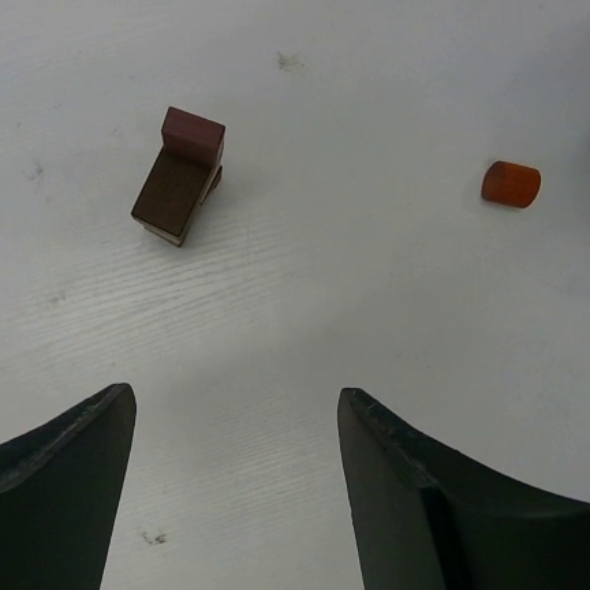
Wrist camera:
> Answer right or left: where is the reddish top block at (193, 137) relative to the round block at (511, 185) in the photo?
Left.
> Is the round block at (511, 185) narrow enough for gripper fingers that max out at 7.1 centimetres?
Yes.
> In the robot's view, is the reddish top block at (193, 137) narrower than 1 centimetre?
No.
